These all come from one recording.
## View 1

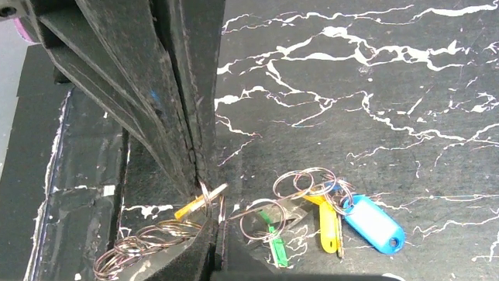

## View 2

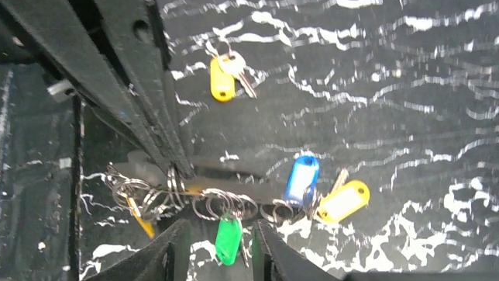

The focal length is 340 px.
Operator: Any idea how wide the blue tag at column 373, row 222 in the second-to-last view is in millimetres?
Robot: About 22 millimeters across.
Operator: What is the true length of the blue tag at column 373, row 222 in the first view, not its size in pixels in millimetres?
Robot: It's 44 millimeters long.
